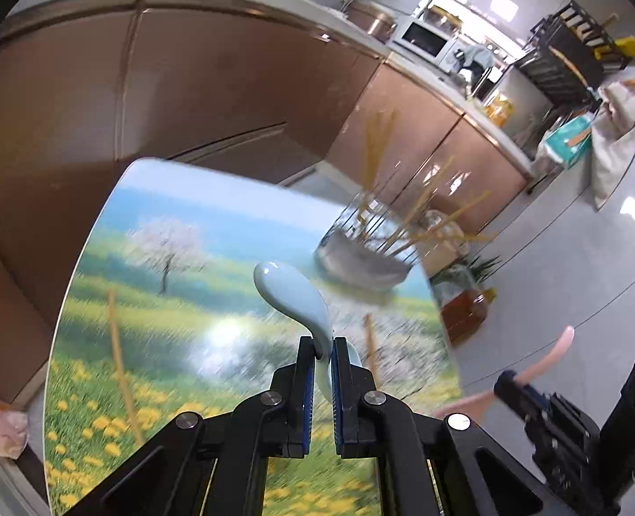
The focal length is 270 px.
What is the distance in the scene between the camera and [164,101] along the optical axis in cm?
34.7

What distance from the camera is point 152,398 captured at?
205 mm

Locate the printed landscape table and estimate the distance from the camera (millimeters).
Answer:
[175, 308], 275 millimeters

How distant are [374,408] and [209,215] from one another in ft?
1.215

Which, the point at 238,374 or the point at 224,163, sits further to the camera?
the point at 224,163

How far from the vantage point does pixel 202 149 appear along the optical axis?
53.7 centimetres

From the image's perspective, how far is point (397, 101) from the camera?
1092 millimetres

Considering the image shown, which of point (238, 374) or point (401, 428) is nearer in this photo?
point (401, 428)

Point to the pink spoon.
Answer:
(556, 352)

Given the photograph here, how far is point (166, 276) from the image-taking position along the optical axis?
0.292 meters

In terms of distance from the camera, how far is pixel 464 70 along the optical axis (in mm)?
1136

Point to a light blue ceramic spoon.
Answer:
(292, 296)

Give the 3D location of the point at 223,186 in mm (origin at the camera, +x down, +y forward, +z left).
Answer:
(-121, 427, 157)

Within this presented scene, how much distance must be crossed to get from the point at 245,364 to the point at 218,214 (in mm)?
224

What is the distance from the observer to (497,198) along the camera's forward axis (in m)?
1.096

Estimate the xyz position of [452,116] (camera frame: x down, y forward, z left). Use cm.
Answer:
(-64.9, 100.8, -60.3)

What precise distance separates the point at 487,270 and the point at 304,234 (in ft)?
3.528

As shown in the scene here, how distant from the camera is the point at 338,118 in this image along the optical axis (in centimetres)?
115.1

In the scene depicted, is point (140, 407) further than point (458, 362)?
No

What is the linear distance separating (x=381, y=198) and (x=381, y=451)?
143.7cm
